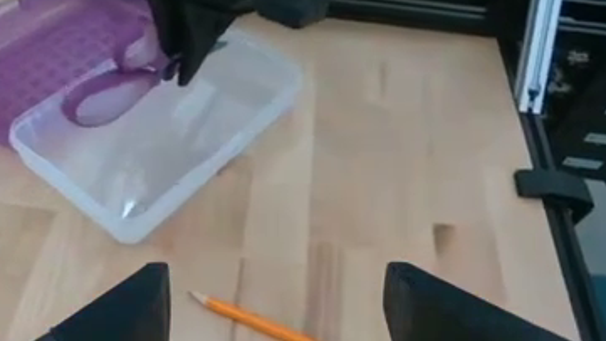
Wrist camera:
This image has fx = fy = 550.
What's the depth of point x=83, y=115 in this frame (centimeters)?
42.6 centimetres from the camera.
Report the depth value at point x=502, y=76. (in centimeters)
Roughly 55.7 centimetres.
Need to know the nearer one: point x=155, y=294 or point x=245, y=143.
Going with point x=155, y=294.
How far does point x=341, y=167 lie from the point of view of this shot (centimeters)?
Close to 45.1 centimetres.
